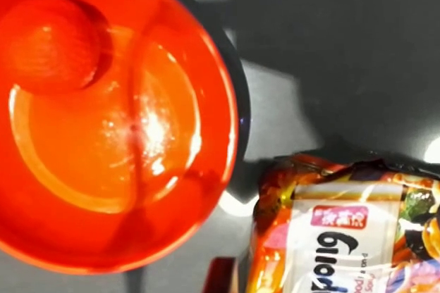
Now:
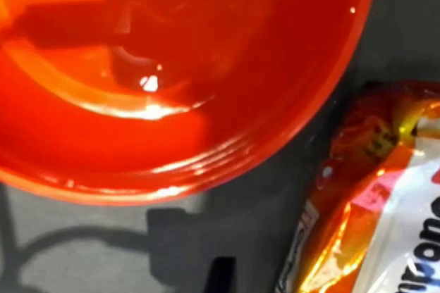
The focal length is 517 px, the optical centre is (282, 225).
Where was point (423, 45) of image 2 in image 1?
[310, 127]
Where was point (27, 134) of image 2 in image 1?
[63, 235]
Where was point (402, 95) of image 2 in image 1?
[285, 172]
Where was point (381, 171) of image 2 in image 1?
[275, 223]
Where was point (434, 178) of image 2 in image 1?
[312, 223]
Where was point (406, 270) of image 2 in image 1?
[312, 283]
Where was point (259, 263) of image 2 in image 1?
hidden
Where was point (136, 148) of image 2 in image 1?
[129, 231]
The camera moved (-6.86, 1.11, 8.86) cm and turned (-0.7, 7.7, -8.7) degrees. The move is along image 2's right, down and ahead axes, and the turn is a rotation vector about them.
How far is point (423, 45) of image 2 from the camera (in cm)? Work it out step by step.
In image 1: (310, 127)
Lens distortion: small
With the camera's turn undone = (310, 127) rotated by (0.7, -7.7, 8.7) degrees = (256, 121)
Shift in x = 256 - 423 = -167 px
Pixels from centre = 256 - 282 = -26 px
Depth = (focal length * move right - pixels from centre * move ahead) / shift = (517 * (-6.86) - (-26) * 8.86) / (-167) = (-3546.62 - (-230.36)) / (-167) = -3316.26 / (-167) = 19.9 cm
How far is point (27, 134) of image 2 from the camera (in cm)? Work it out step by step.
In image 1: (63, 235)
Lens distortion: small
With the camera's turn undone = (63, 235) rotated by (0.7, -7.7, 8.7) degrees = (-23, 188)
Shift in y = 188 - 134 = 54 px
Pixels from centre = 188 - 225 = -37 px
Depth = (focal length * move down - pixels from centre * move ahead) / shift = (517 * 1.11 - (-37) * 8.86) / 54 = (573.87 - (-327.82)) / 54 = 901.69 / 54 = 16.7 cm
